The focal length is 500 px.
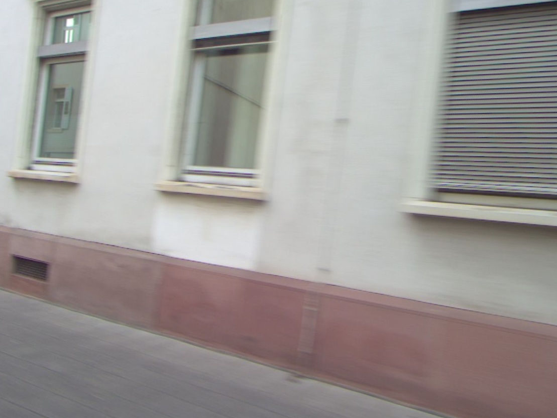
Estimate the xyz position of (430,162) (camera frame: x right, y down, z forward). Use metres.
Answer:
(1.35, -0.39, 4.48)

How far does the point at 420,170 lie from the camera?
4.48m

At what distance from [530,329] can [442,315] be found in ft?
2.17

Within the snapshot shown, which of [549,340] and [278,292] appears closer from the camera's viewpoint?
[549,340]

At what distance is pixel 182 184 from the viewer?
573 centimetres

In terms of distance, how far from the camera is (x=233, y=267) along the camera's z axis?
5.35 metres

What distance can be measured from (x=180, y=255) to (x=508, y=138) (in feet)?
11.7

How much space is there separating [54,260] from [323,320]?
13.2ft

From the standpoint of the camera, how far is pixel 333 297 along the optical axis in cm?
466

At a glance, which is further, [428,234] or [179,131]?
[179,131]

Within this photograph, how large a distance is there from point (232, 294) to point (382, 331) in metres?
1.65

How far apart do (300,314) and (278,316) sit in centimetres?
23

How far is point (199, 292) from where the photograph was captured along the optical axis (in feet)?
17.8

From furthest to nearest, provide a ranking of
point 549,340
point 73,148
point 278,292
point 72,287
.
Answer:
point 73,148, point 72,287, point 278,292, point 549,340

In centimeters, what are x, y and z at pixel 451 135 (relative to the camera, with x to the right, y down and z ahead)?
(153, -62, 448)

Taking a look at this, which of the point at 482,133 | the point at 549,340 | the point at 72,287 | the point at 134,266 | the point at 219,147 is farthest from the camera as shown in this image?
the point at 219,147

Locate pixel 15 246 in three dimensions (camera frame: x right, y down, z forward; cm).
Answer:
(-382, 53, 710)

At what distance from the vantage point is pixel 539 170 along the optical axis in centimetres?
410

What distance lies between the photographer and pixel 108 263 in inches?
242

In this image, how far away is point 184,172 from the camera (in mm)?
6005

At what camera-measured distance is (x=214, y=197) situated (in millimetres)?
5537

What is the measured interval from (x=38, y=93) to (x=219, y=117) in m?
2.88
